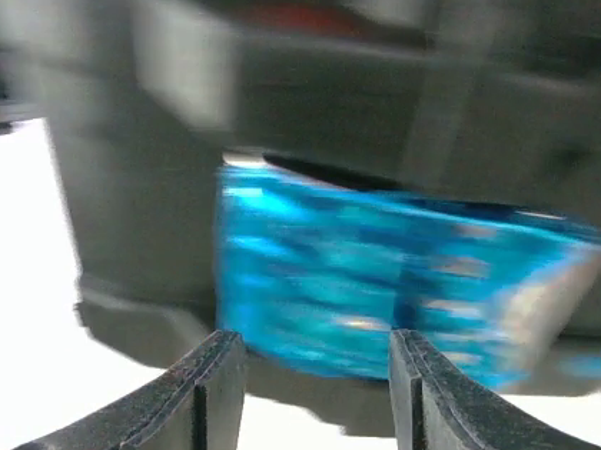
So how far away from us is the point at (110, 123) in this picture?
5.8 in from the camera.
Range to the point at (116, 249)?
6.9 in or so.
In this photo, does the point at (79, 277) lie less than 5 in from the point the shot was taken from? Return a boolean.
false
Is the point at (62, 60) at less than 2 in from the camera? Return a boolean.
false
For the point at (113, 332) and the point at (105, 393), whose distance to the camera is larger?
Probably the point at (105, 393).
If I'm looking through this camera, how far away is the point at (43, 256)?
Estimated at 24.5 in.
